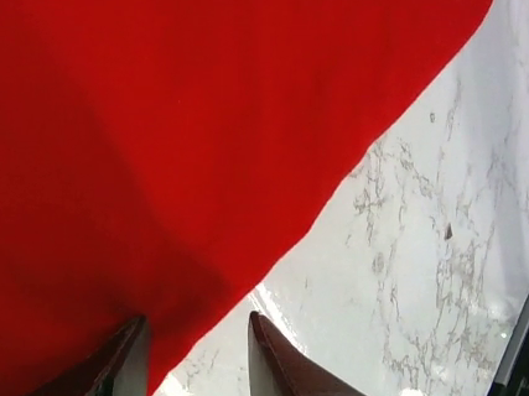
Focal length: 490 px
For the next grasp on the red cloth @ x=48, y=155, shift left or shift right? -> left
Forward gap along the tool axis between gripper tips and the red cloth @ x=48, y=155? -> about 0.9 cm
